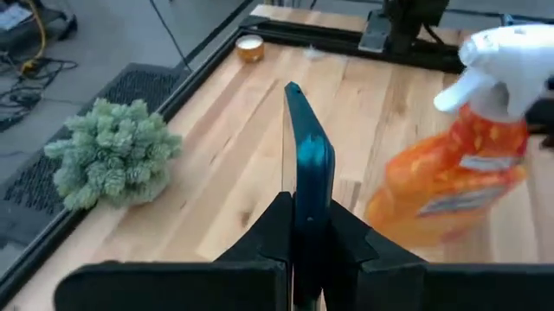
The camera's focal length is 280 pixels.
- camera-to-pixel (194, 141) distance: 520 mm
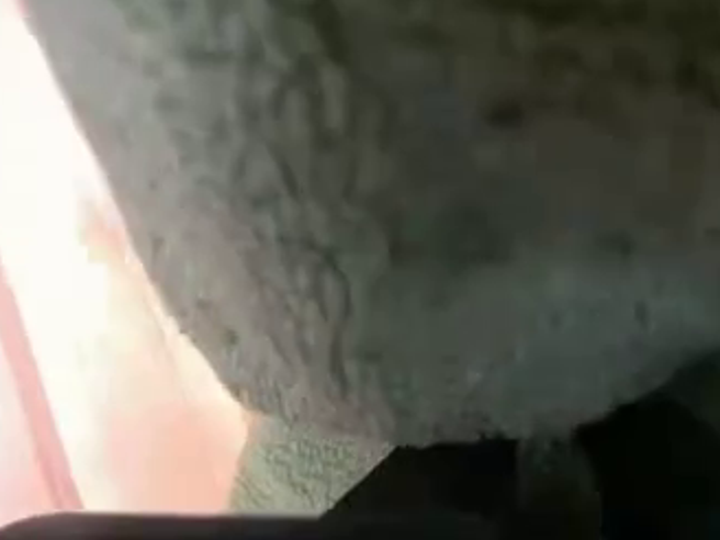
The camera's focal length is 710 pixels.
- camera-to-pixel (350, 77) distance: 64 mm
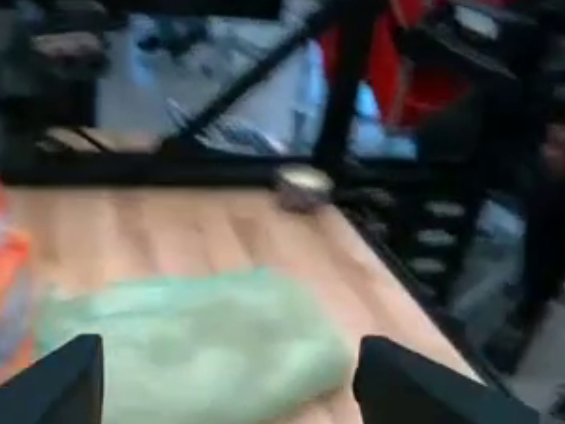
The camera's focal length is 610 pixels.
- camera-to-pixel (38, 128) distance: 678 mm
